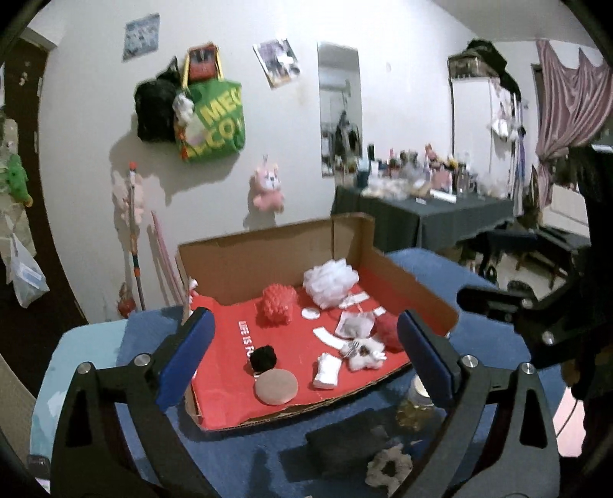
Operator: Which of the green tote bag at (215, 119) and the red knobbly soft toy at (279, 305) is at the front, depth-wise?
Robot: That's the red knobbly soft toy.
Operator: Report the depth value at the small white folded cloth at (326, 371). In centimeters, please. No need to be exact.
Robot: Estimated at 26 cm.
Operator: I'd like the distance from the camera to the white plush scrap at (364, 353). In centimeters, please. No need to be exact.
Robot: It's about 30 cm away.
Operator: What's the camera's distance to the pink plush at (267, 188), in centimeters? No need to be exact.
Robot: The camera is 116 cm from the pink plush at (267, 188).
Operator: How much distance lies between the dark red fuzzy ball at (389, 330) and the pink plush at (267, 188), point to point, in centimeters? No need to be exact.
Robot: Estimated: 99 cm.
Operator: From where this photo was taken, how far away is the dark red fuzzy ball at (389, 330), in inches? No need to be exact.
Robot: Approximately 12 in.
